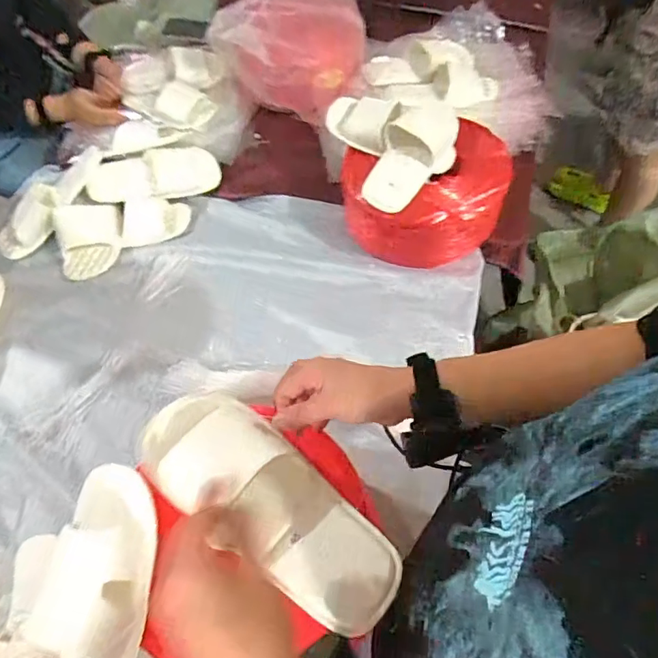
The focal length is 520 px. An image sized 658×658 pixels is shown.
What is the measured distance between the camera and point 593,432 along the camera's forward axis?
25.5cm

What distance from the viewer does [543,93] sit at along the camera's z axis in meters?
1.104

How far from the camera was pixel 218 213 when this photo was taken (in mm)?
1060

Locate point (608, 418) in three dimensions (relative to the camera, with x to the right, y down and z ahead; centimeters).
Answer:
(13.6, 4.4, 25.2)

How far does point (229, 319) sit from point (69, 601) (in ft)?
1.890

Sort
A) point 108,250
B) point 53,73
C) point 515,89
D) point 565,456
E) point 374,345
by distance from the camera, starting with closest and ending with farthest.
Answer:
point 565,456 < point 374,345 < point 108,250 < point 515,89 < point 53,73

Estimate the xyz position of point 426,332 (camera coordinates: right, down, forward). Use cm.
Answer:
(16.7, 0.6, 88.7)

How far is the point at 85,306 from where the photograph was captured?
0.984 meters

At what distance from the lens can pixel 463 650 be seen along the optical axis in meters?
0.285

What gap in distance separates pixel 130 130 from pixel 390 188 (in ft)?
1.932

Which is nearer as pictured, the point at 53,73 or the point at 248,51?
the point at 248,51

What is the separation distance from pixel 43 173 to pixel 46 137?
0.197m

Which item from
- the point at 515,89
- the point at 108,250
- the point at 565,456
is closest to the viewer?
the point at 565,456

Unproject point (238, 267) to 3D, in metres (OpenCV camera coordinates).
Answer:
(-0.168, -0.113, 0.962)

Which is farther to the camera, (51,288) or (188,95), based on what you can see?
(188,95)

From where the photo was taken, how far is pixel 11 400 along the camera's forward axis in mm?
836

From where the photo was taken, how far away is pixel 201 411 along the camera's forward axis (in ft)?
1.691

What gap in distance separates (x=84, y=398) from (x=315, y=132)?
0.704 meters

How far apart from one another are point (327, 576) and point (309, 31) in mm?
1062

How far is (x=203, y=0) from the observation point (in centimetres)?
161.7

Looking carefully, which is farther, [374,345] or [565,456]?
[374,345]

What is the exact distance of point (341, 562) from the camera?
17.62 inches

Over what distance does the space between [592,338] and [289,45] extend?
932mm
